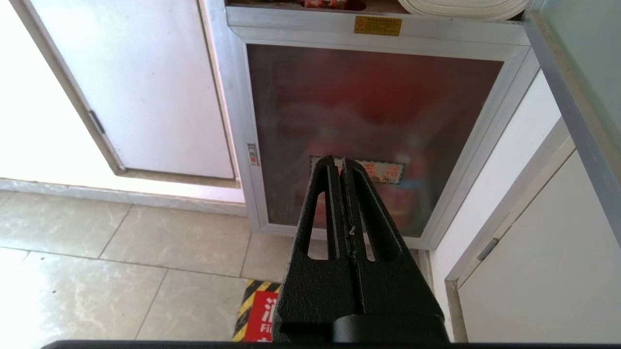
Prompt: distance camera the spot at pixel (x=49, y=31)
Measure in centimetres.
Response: Roughly 95.6 centimetres.

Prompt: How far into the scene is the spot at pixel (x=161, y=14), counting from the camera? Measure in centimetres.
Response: Close to 88.0 centimetres.

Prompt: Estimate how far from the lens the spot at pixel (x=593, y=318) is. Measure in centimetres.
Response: Approximately 49.2 centimetres.

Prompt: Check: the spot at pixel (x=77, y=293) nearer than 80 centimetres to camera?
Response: No.

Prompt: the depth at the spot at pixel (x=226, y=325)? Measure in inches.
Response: About 44.6 inches from the camera.

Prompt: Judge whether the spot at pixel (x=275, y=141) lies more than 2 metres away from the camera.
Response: No.

